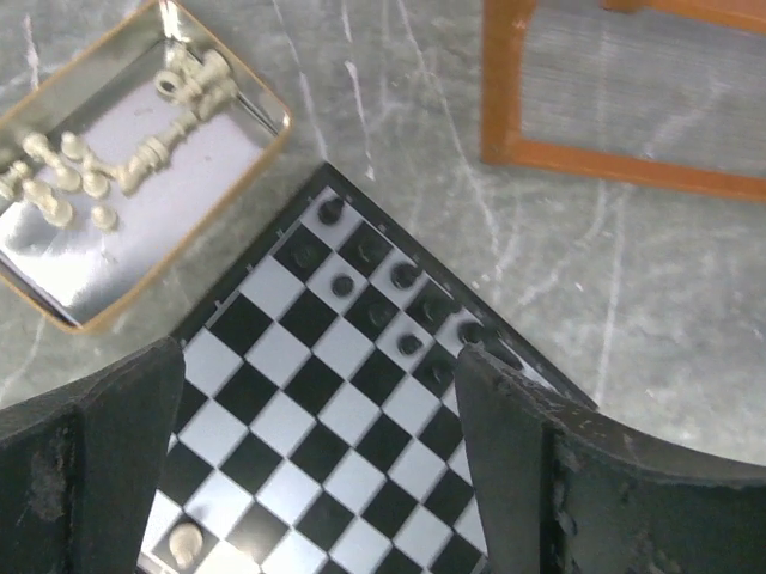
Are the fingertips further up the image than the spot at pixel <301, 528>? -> yes
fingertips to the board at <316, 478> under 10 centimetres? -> no
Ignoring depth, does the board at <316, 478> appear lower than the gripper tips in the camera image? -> yes
